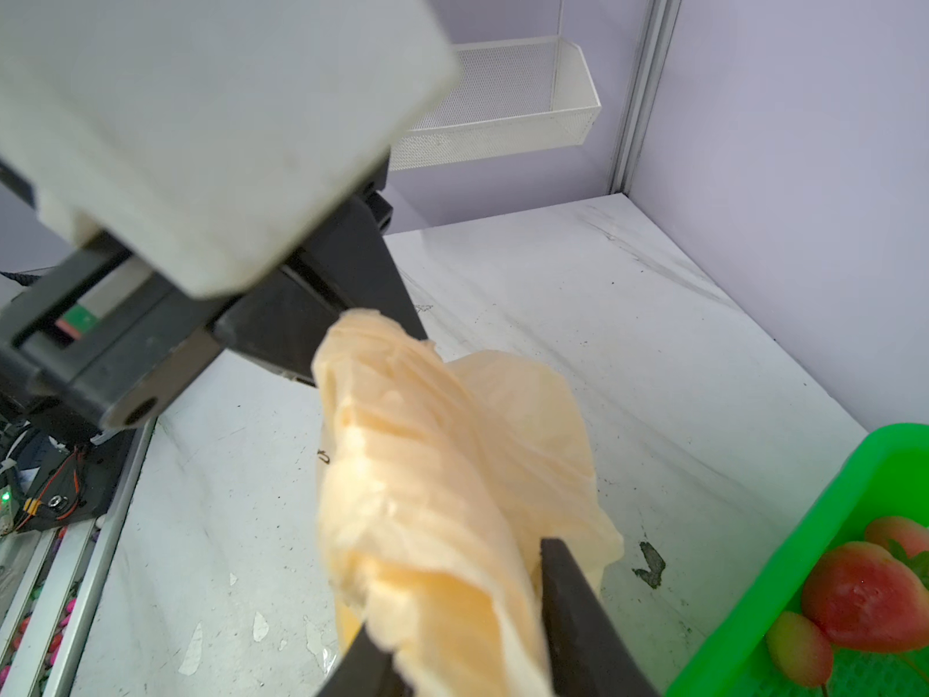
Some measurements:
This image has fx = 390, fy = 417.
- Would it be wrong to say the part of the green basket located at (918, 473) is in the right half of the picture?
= no
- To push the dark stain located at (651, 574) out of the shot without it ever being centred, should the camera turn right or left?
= left
